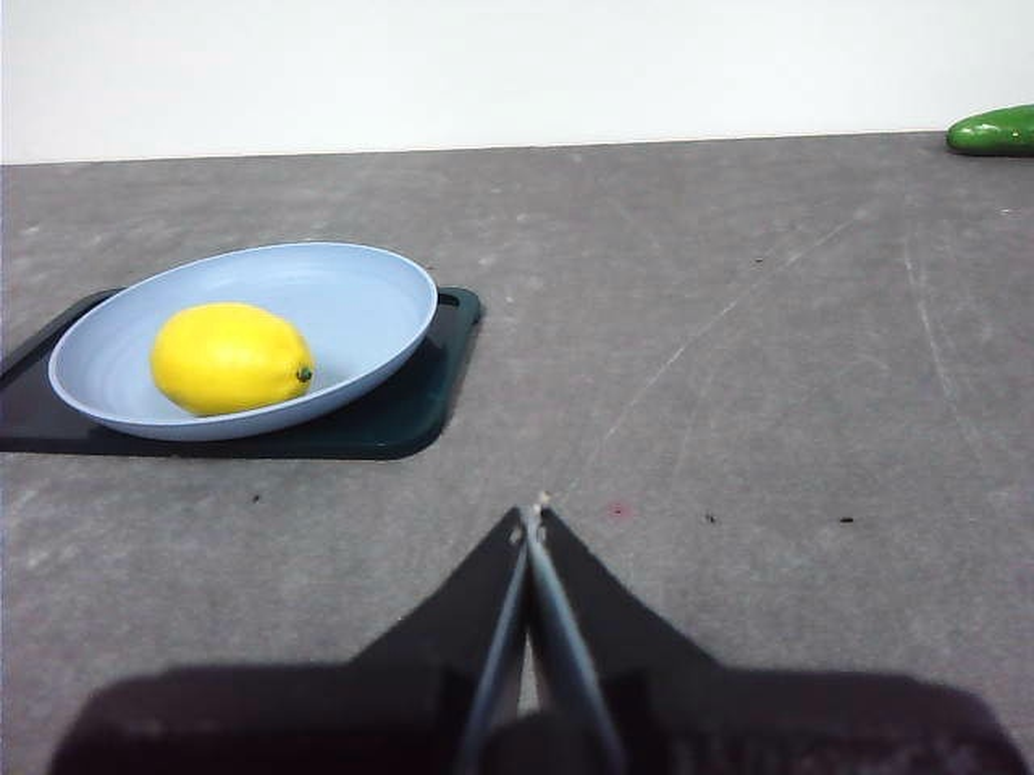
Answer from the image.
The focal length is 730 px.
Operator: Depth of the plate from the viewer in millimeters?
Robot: 439 mm
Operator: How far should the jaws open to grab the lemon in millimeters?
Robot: 70 mm
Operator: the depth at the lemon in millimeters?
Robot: 326 mm
